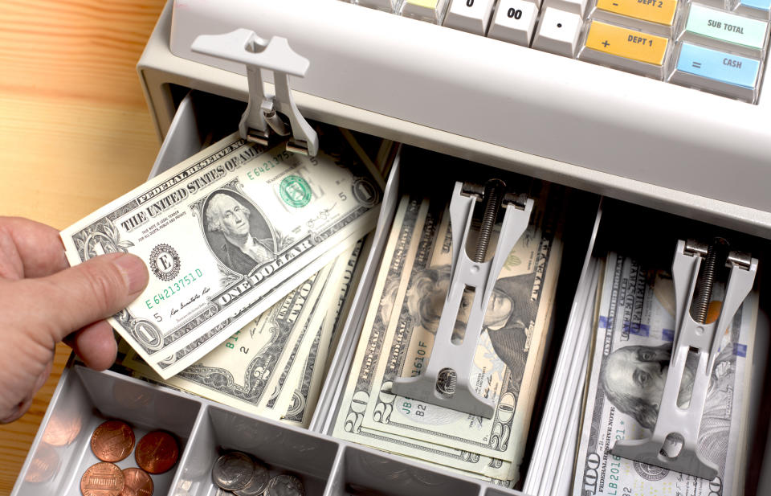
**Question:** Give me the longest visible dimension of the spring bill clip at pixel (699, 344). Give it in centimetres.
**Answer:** 10.1

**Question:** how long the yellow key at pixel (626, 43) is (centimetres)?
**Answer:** 3.3

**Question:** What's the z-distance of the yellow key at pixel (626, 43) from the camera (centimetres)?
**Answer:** 46.9

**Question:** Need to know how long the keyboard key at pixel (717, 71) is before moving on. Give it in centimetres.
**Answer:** 3.4

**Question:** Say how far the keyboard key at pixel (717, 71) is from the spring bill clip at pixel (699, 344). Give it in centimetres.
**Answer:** 11.6

